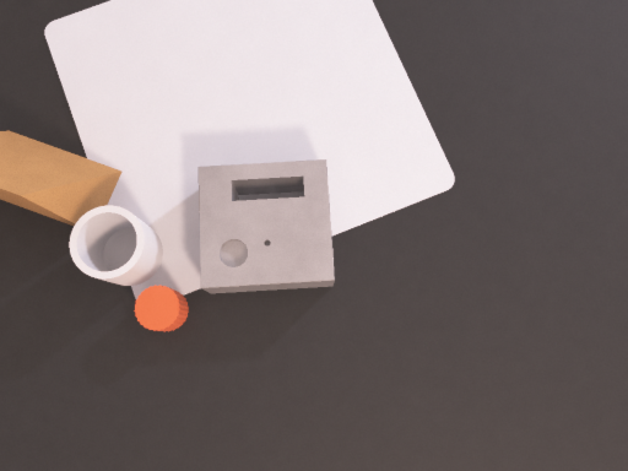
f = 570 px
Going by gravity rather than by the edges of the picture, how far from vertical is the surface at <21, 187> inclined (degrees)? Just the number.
26
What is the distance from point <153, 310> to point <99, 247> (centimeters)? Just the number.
7.0
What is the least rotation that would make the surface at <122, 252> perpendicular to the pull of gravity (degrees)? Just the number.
0
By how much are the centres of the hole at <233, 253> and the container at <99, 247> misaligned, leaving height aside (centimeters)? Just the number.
8.5
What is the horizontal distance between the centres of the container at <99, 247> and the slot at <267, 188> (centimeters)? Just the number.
11.5
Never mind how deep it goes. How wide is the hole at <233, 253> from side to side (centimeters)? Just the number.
2.0
